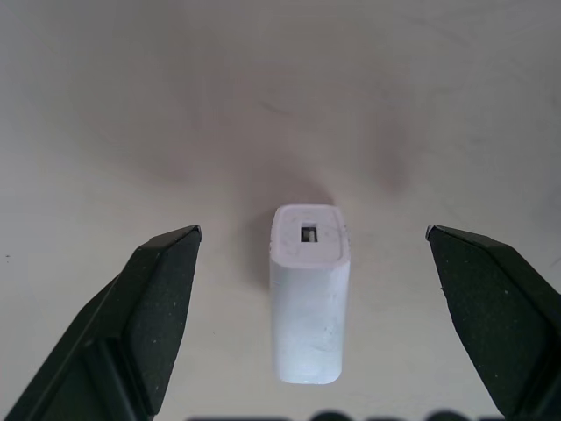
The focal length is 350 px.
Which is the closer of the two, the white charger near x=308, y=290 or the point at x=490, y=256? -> The point at x=490, y=256, it seems.
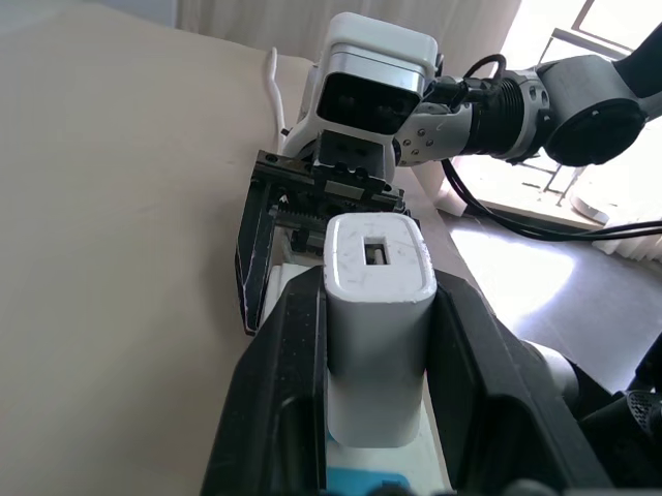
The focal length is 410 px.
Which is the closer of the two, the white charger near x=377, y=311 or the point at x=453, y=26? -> The white charger near x=377, y=311, it seems.
